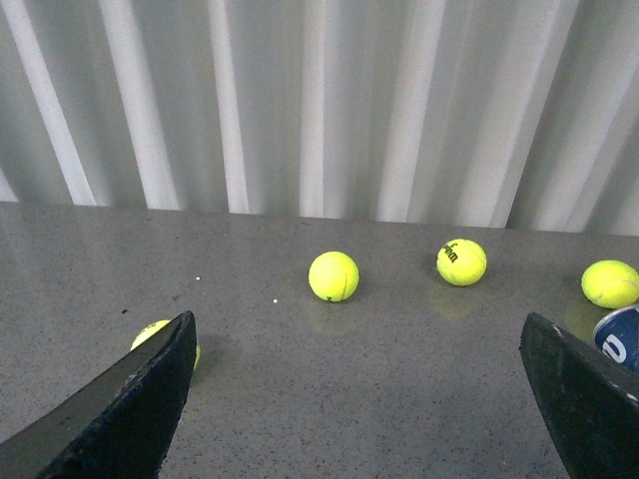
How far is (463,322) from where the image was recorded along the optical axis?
0.522 metres

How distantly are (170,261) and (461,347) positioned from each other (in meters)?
0.433

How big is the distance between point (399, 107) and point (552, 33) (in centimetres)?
23.5

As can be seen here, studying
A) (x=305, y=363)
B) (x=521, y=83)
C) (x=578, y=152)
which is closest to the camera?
(x=305, y=363)

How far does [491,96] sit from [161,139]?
55.4 centimetres

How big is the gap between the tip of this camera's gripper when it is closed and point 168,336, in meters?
0.044

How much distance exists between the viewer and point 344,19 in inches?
22.70

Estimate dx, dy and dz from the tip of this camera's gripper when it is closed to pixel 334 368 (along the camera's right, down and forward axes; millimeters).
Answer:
(9, 116, 343)

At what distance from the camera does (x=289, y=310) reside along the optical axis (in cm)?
52.6

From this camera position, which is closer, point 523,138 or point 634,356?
point 634,356

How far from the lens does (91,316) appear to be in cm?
49.8

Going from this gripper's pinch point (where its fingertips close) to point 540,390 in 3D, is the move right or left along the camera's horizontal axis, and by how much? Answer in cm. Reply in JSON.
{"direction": "right", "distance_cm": 4.3}

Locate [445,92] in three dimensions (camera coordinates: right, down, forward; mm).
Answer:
(203, -245, 635)

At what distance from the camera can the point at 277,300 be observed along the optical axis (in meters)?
0.541

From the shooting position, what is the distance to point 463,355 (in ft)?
1.545

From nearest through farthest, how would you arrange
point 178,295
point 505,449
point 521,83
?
1. point 505,449
2. point 178,295
3. point 521,83

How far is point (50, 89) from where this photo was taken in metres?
0.630

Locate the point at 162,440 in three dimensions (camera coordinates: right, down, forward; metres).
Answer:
(-0.033, 0.041, 0.083)

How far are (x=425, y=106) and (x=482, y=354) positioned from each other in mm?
389

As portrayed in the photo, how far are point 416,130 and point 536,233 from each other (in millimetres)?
316

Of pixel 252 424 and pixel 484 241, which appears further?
pixel 484 241

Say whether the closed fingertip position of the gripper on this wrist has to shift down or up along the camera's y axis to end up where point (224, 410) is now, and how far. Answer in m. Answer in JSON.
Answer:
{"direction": "down", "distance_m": 0.142}

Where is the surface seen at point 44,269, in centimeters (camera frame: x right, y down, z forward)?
(-40.2, 3.6, 57.9)

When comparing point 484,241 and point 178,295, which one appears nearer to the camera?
point 178,295

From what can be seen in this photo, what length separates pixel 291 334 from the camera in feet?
1.600

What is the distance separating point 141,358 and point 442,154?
0.687 meters

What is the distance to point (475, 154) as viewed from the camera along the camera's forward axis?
2.274 feet
